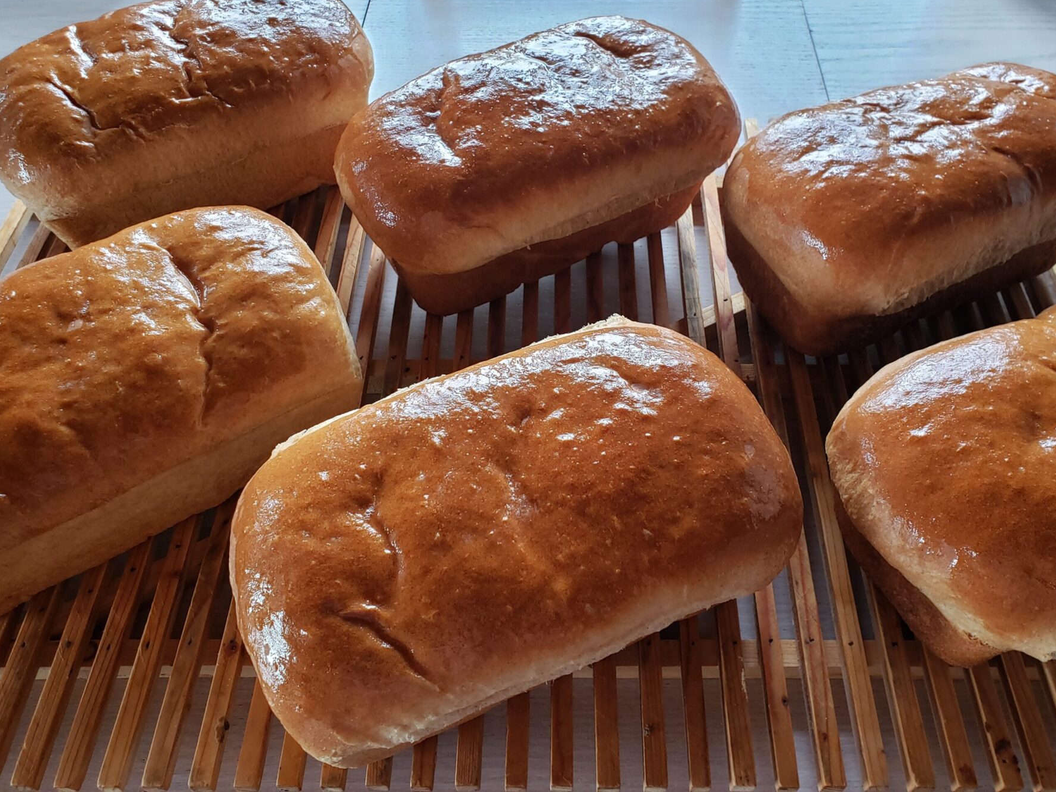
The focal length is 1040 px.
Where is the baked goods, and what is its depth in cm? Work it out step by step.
Position in the image: (503, 533)
Opposite edges: (245, 638), (766, 423)
Apparent size = √((766 − 245)² + (638 − 423)²) = 564 px
Actual size ≈ 20.0 cm
Depth = focal length × actual size / apparent size = 1040 × 20.0 / 564 = 36.9 cm
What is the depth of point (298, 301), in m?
0.444
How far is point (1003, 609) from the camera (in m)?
0.366
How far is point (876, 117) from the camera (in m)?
0.492
